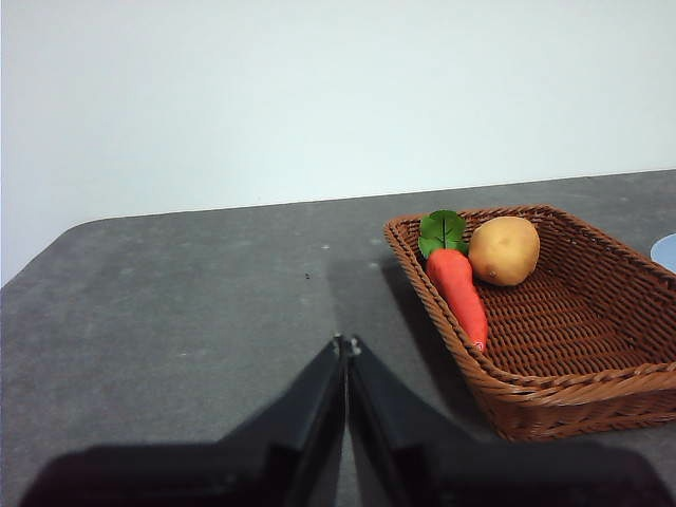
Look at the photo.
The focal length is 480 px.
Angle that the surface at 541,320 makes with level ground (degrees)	1
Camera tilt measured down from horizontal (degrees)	24
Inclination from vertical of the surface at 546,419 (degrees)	19
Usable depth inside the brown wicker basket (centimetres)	5.4
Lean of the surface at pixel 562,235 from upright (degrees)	23
